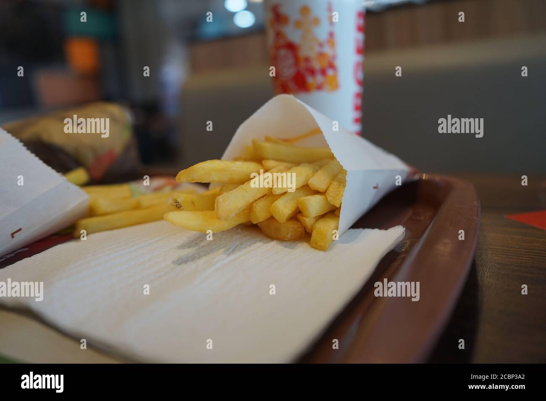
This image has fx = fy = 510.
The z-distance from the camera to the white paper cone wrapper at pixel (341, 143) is 33.3 cm.
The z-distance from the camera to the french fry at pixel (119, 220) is 35.6 cm.
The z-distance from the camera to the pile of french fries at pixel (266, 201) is 31.0 cm.
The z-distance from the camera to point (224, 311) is 23.5 cm.
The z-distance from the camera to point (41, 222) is 33.7 cm.
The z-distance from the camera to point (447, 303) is 21.2 cm.
